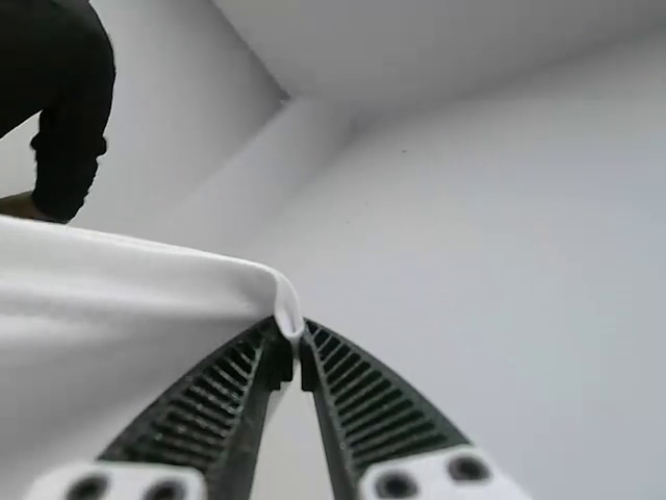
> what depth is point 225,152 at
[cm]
203.0cm, roughly.
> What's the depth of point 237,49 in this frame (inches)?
79.8in or so.
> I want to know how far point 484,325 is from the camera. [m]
Around 0.747m.
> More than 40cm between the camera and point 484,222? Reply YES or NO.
YES
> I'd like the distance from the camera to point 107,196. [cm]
About 178.6cm from the camera.
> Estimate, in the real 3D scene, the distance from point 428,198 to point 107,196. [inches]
It comes to 49.0in.
